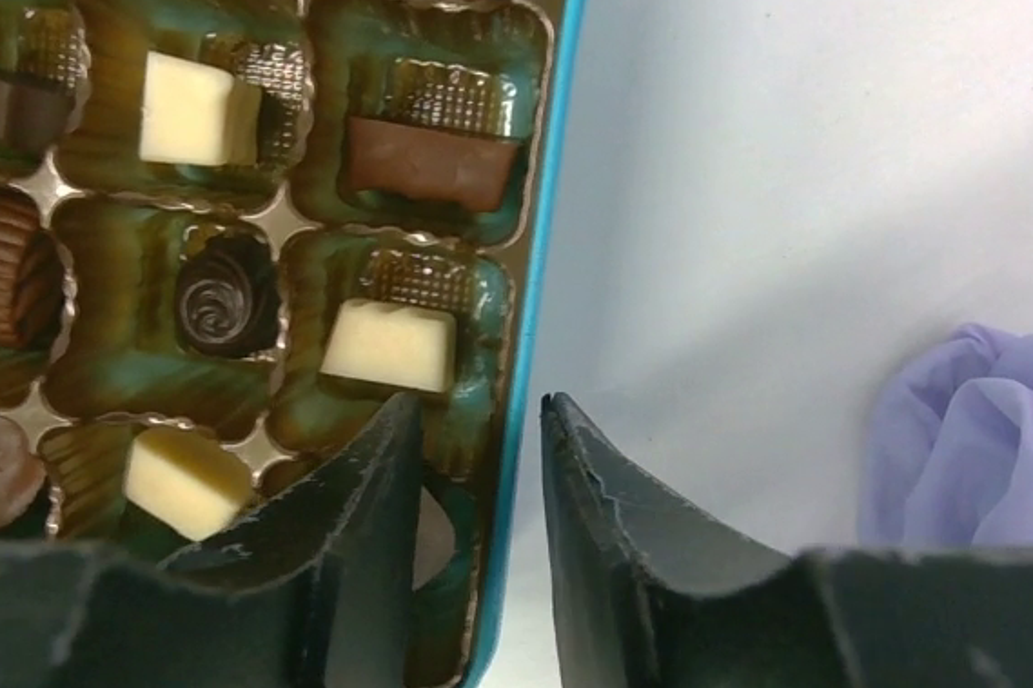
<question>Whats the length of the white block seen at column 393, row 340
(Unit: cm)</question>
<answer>About 2.6 centimeters.</answer>
